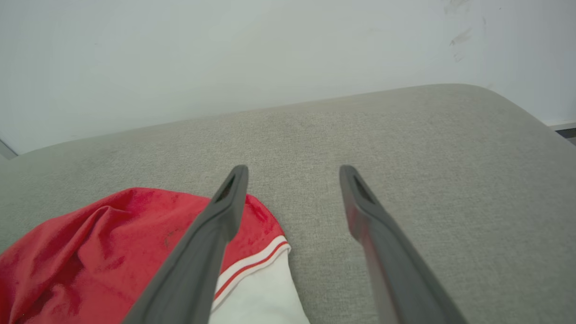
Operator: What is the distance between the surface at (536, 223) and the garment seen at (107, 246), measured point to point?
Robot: 389 mm
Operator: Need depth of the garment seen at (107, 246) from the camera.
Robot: 208 mm
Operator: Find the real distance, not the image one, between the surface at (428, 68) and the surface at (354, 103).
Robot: 313 mm
